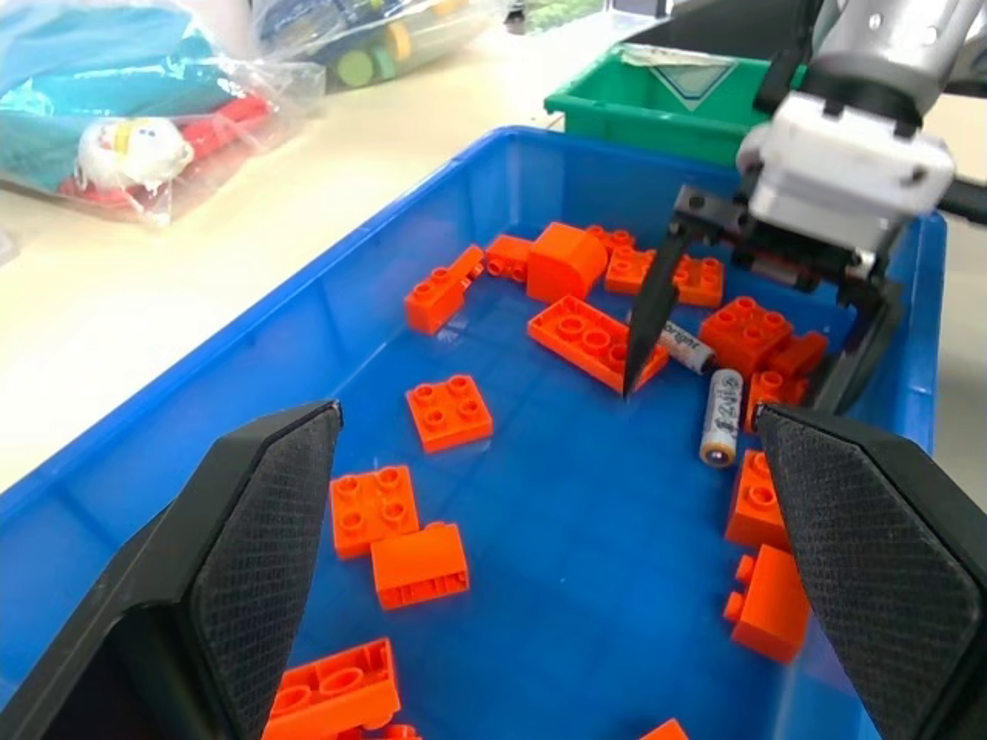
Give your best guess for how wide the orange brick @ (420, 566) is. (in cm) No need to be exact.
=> 3
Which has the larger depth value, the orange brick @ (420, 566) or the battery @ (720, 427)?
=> battery
